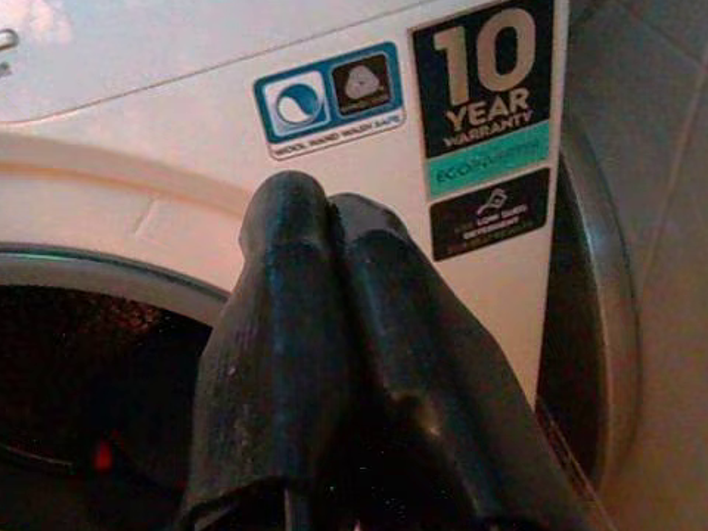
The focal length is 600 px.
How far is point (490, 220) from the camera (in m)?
0.241
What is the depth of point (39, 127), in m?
0.206
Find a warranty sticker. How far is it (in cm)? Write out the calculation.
Location: (488, 75)
Endpoints: (420, 100), (552, 85)
Size in the image = √((552 − 420)² + (100 − 85)²) = 133 px
True size ≈ 4.8 cm
Distance from the camera = focal length × true size / size in the image = 600 × 4.8 / 133 = 21.7 cm
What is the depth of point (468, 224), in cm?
24.1
